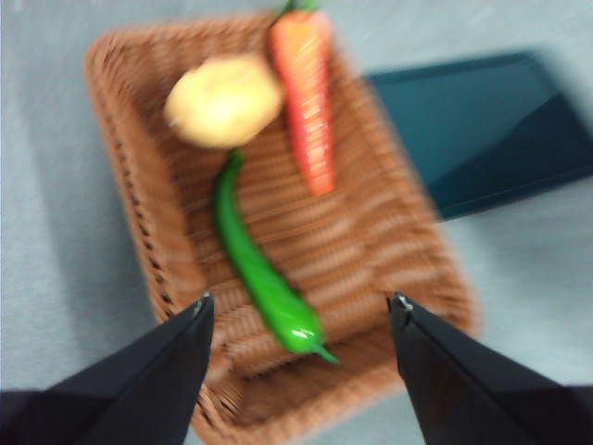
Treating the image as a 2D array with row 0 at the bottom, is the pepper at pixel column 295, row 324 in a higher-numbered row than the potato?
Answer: no
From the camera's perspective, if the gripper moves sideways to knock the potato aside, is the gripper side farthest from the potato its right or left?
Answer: right
